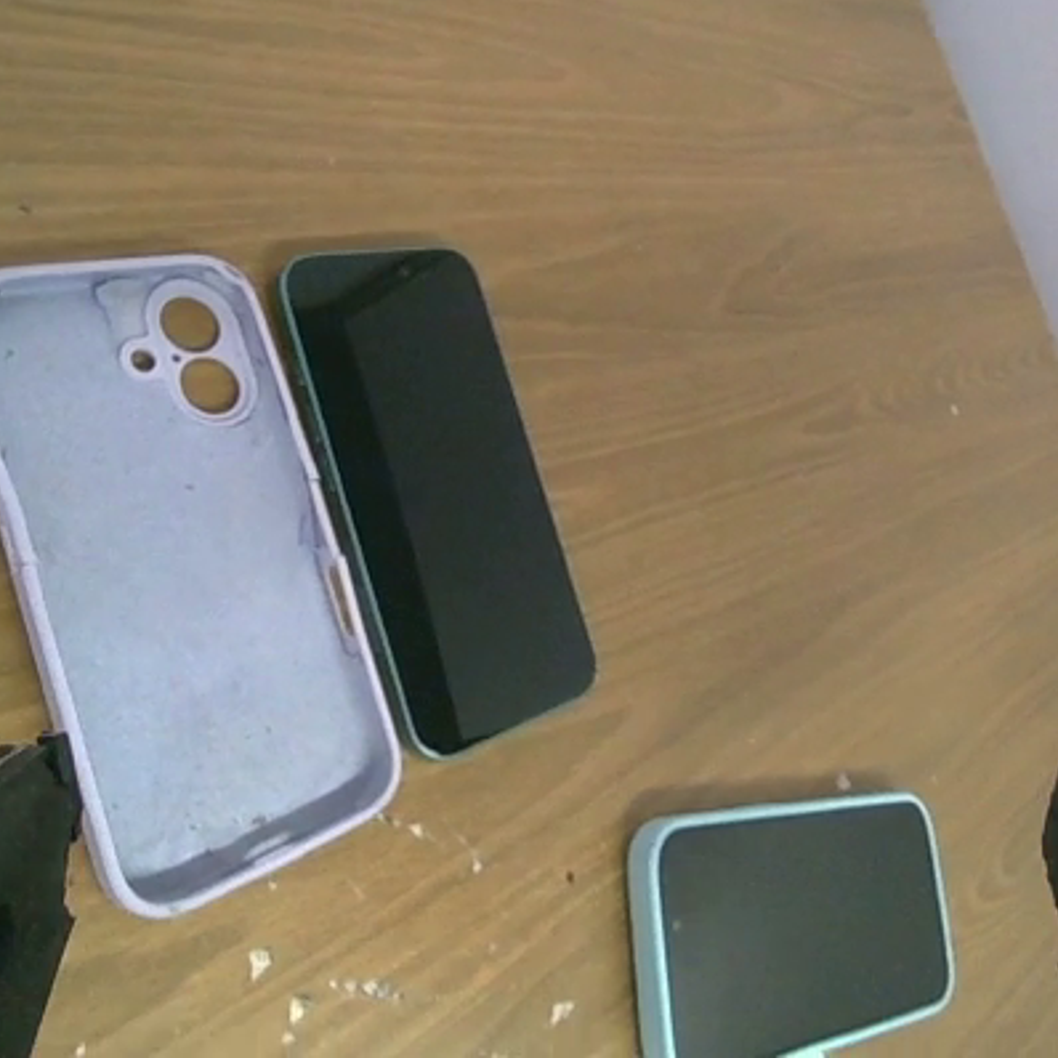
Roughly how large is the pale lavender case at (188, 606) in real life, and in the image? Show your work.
True size ≈ 15.2 cm
Endpoints: (91, 263), (264, 872)
Apparent size = √((264 - 91)² + (872 - 263)²) = 633 px
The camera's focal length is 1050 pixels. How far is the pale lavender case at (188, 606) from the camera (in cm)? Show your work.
Distance = focal length × true size / apparent size = 1050 × 15.2 / 633 = 25.2 cm
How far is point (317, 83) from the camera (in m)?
0.329
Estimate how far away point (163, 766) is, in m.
0.239
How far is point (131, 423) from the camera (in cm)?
25.7
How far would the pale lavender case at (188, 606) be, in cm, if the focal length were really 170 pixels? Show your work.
Distance = focal length × true size / apparent size = 170 × 15.2 / 633 = 4.1 cm
